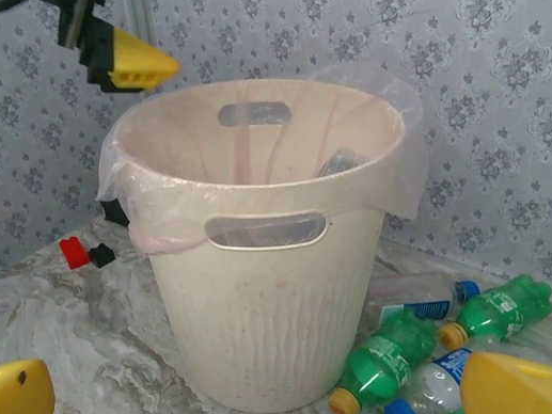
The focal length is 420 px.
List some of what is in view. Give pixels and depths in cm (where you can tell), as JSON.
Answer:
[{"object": "green bottle", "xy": [384, 363], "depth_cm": 44.2}, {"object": "bin", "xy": [262, 272], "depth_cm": 32.5}, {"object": "blue-capped clear bottle", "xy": [432, 384]}]

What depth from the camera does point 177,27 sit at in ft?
2.605

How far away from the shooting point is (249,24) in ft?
2.329

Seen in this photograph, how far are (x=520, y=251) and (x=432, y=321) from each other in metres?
0.235

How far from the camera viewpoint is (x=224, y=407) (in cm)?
45.9

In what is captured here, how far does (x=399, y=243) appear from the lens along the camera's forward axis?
2.394ft

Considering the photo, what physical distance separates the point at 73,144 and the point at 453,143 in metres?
0.662

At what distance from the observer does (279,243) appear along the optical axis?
0.310 metres

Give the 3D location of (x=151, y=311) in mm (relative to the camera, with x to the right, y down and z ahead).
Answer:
(-179, 149, 584)

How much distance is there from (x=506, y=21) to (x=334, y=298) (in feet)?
1.336

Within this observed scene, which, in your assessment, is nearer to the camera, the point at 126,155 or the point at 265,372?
the point at 126,155

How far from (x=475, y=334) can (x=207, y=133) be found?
396mm

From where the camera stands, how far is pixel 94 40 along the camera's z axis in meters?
0.322

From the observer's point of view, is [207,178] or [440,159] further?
[440,159]

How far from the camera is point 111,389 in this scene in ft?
1.558

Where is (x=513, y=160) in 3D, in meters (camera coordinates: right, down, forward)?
(0.322, -0.063, 0.586)

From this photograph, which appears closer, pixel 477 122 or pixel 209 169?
pixel 209 169

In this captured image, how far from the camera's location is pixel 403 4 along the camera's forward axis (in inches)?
22.53
